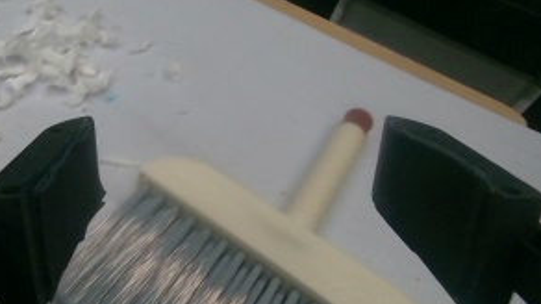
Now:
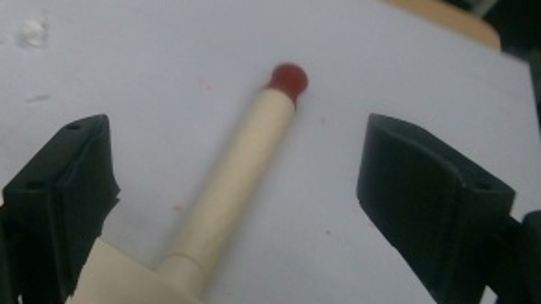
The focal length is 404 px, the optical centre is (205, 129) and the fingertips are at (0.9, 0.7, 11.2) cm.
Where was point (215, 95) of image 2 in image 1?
[304, 124]
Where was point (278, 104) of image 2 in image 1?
[354, 133]
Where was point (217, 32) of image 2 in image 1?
[300, 85]
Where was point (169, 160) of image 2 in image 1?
[275, 162]
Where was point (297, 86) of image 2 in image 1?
[366, 124]
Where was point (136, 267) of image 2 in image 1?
[270, 207]
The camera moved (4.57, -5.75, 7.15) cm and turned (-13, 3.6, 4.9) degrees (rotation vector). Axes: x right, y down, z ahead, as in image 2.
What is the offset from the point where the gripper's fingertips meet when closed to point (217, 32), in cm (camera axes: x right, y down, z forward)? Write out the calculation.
Same point in image 1: (300, 85)
Lens distortion: small
With the camera's turn undone = (300, 85) rotated by (13, -3.6, -4.9) degrees = (270, -18)
Disparity in x = 270 - 217 = 53 px
Pixels from centre = 270 - 205 = 65 px
Depth = (focal length * move right - pixels from centre * move ahead) / disparity = (404 * 4.57 - 65 * 7.15) / 53 = (1846.28 - 464.75) / 53 = 1381.53 / 53 = 26.1 cm
Right of the camera = (x - centre x) * depth / focal length = (217 - 205) * 26.1 / 404 = 0.8 cm
Down from the camera = (y - centre y) * depth / focal length = (32 - 129) * 26.1 / 404 = -6.3 cm
Offset = (right, down, depth) - fingertips = (0.8, -6.3, 26.1) - (0.9, 0.7, 11.2) = (-0.1, -7.0, 14.9) cm
Between the fingers? no
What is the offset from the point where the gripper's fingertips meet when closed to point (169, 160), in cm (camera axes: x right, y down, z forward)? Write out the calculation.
Same point in image 1: (275, 162)
Lens distortion: small
With the camera's turn undone = (275, 162) rotated by (13, -3.6, -4.9) degrees = (248, 65)
Disparity in y = 65 - 160 = -95 px
Pixels from centre = 65 - 129 = -64 px
Depth = (focal length * move down - pixels from centre * move ahead) / disparity = (404 * (-5.75) - (-64) * 7.15) / (-95) = (-2323 - (-457.6)) / (-95) = -1865.4 / (-95) = 19.6 cm
Right of the camera = (x - centre x) * depth / focal length = (169 - 205) * 19.6 / 404 = -1.7 cm
Down from the camera = (y - centre y) * depth / focal length = (160 - 129) * 19.6 / 404 = 1.5 cm
Offset = (right, down, depth) - fingertips = (-1.7, 1.5, 19.6) - (0.9, 0.7, 11.2) = (-2.6, 0.8, 8.4) cm
Between the fingers? no
